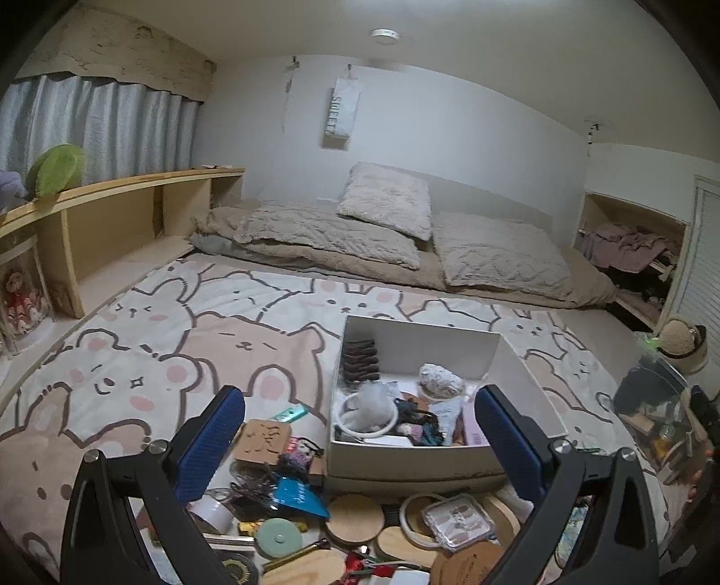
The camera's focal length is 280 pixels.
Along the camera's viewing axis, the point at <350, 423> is 33.9 cm out.
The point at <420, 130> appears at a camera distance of 110.9 cm.
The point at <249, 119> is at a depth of 106.8 cm.
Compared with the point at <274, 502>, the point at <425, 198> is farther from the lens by 87.4 cm.
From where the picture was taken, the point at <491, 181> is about 120.9 cm away.
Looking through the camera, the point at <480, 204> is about 127.2 cm away.
